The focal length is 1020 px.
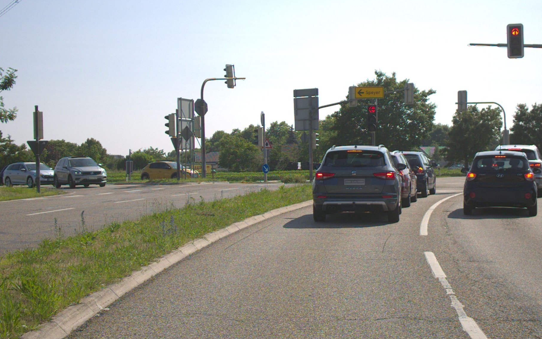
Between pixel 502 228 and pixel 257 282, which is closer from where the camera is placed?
pixel 257 282

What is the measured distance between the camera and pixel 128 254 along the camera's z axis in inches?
494

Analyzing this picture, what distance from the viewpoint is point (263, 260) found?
540 inches

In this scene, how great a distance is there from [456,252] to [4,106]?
2099cm

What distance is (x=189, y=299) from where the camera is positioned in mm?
10139

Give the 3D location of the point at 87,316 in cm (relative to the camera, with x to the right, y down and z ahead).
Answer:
(-158, 126, 881)

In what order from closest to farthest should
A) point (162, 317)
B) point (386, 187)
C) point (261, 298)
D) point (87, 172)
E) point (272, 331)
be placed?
1. point (272, 331)
2. point (162, 317)
3. point (261, 298)
4. point (386, 187)
5. point (87, 172)

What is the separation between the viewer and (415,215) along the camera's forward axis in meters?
22.9

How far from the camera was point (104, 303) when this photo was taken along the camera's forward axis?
9.49m

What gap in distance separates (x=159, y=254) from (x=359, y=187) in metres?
8.22

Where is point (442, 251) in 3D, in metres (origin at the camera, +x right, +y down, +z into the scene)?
(2.51, 1.20, 14.95)

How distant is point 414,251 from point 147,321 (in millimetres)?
6979

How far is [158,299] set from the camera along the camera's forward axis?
10192mm

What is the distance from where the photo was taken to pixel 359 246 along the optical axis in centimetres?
1571

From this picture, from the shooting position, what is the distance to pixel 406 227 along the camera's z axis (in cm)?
1942

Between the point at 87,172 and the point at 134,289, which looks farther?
the point at 87,172

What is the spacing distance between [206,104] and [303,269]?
42.4m

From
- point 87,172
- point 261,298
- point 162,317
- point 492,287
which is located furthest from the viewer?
point 87,172

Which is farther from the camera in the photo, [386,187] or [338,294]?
[386,187]

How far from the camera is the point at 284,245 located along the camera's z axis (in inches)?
628

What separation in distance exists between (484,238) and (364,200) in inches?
142

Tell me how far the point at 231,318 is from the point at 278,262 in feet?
14.4

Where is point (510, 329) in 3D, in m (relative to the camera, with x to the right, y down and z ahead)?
(2.00, 1.34, 8.54)
